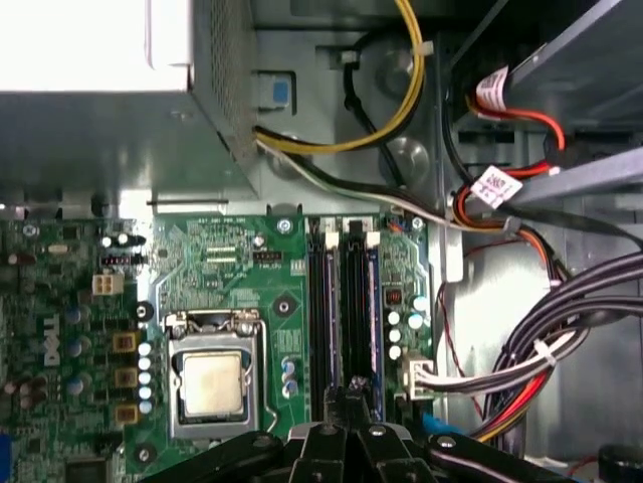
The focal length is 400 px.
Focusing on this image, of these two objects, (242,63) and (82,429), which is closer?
(242,63)

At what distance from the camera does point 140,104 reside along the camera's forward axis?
7.9cm

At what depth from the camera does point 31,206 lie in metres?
0.210

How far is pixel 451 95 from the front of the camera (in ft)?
0.730

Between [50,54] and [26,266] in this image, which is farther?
[26,266]

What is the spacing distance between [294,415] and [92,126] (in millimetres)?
174

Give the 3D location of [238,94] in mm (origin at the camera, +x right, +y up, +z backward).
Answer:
(-29, 54, -139)

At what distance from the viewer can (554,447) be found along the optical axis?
0.241m

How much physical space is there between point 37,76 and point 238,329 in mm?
157

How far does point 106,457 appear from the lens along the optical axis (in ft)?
0.675

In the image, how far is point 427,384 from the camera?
18.9 cm

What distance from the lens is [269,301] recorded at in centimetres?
21.4

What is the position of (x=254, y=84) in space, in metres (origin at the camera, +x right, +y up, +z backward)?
(-0.034, 0.084, -0.204)

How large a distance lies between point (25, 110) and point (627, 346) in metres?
0.315

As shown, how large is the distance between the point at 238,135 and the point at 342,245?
0.091 m

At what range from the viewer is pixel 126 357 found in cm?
20.6

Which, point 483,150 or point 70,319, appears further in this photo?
point 483,150

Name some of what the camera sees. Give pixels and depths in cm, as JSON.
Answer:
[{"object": "green motherboard", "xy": [232, 273], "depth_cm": 21.3}, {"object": "processor socket", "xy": [213, 381], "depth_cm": 20.5}]
